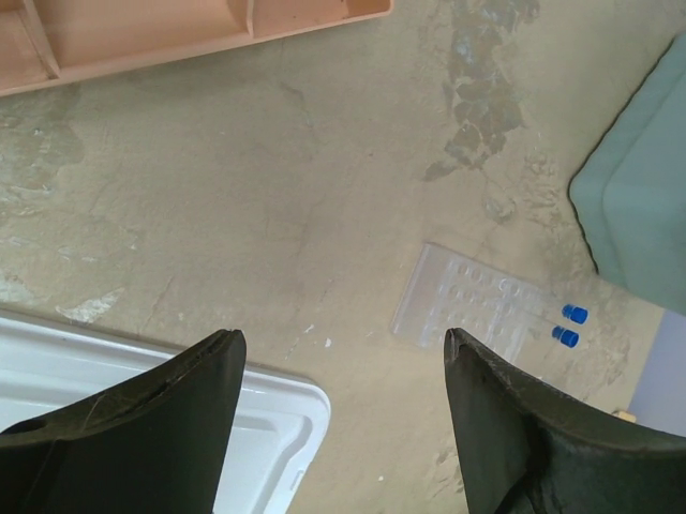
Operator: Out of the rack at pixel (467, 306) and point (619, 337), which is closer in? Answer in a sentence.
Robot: Between point (619, 337) and the rack at pixel (467, 306), the nearer to the camera turns out to be the rack at pixel (467, 306).
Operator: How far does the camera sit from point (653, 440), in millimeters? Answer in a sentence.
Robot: In this image, the depth of point (653, 440) is roughly 58 millimeters.
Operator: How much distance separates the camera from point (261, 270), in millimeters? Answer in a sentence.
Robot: The depth of point (261, 270) is 290 millimeters.
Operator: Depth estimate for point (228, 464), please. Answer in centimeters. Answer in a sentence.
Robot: From the viewpoint of this photo, point (228, 464) is 29.6 centimeters away.
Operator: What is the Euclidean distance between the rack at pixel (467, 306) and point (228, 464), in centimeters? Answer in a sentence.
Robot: The Euclidean distance from the rack at pixel (467, 306) to point (228, 464) measures 23.7 centimeters.
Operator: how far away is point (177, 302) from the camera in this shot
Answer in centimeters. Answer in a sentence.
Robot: Along the camera's viewing axis, point (177, 302) is 26.7 centimeters out.
